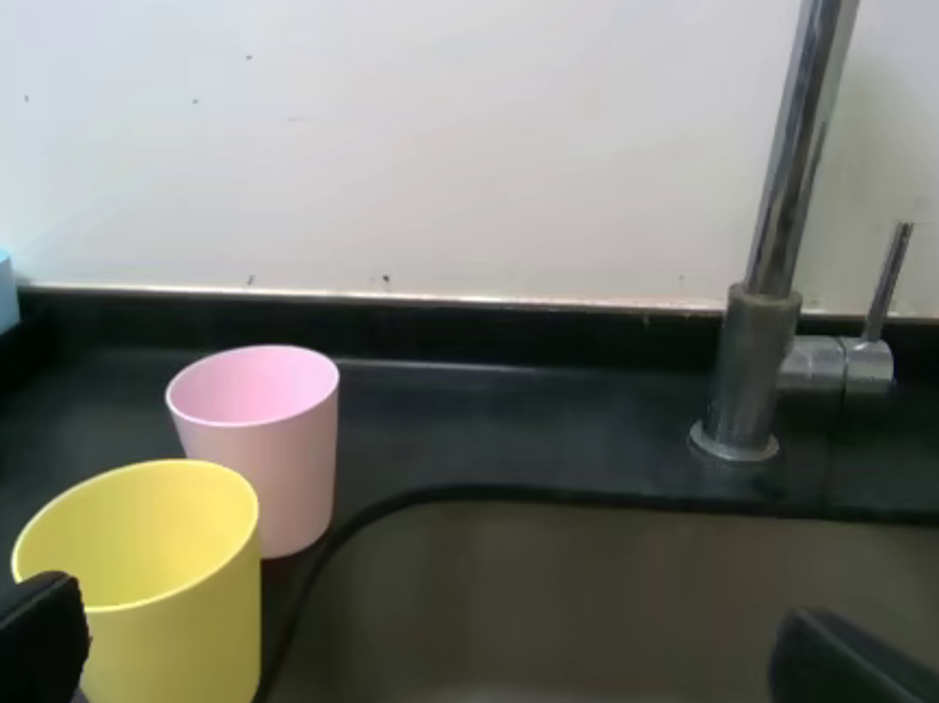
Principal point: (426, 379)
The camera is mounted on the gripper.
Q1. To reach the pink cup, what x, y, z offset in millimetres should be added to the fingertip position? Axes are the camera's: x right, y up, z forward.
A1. [-71, 8, 201]

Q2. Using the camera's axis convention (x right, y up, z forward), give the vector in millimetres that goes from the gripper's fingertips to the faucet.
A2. [177, 104, 260]

